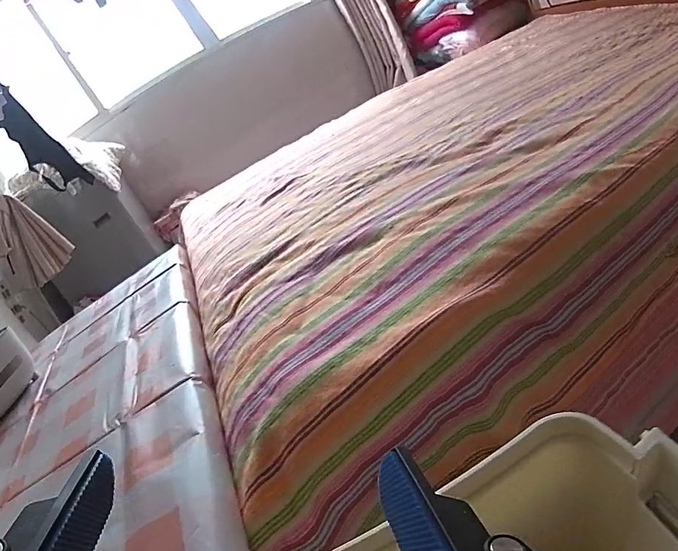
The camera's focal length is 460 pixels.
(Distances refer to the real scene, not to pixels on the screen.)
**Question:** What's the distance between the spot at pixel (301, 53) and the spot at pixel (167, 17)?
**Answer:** 85.5 cm

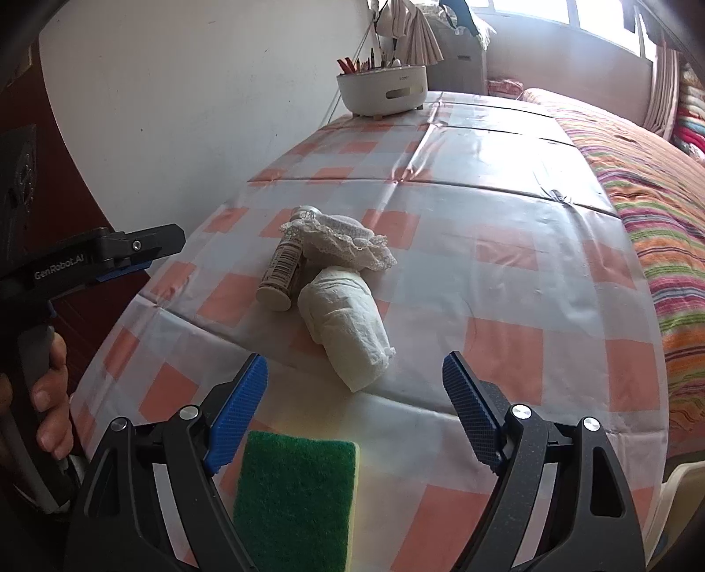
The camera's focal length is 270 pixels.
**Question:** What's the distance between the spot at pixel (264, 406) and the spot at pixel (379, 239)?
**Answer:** 14.0 cm

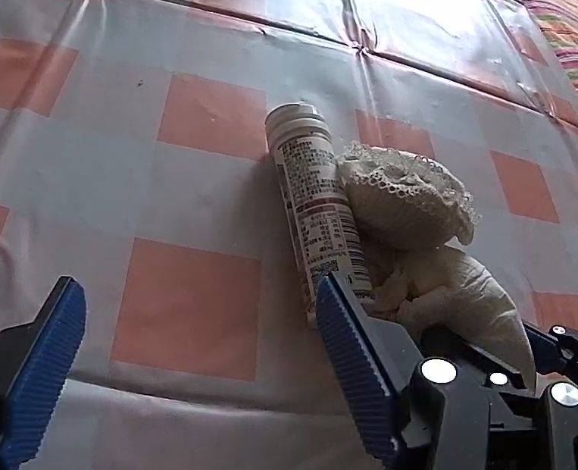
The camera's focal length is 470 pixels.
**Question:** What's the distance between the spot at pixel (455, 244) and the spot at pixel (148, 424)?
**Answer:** 18.3 cm

